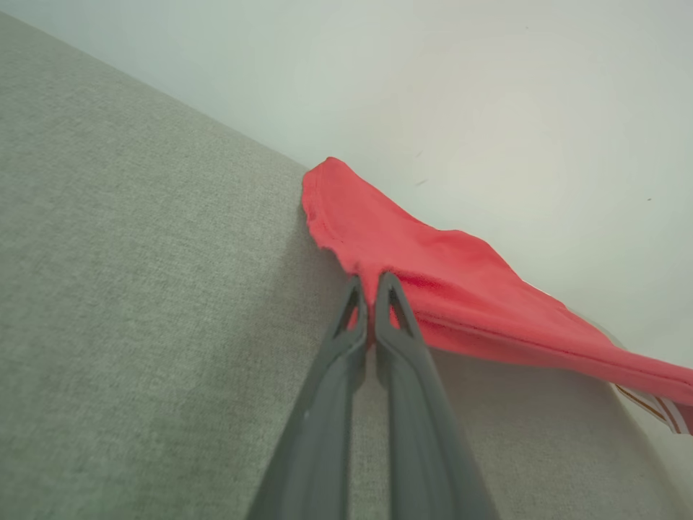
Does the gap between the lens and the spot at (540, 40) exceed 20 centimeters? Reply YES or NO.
YES.
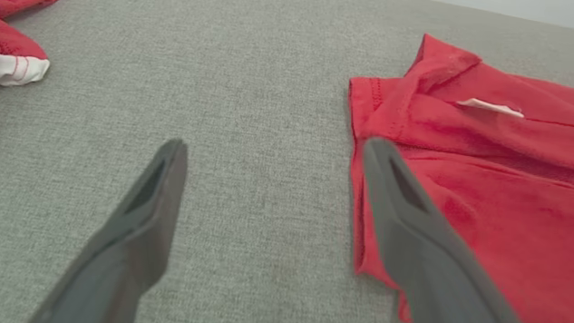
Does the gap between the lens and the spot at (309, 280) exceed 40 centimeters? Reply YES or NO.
NO.
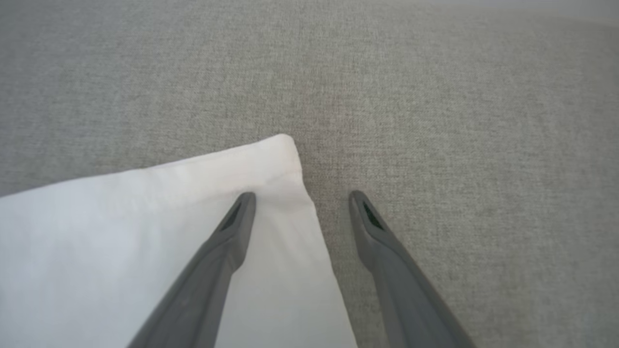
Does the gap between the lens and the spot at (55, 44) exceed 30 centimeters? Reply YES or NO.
NO.
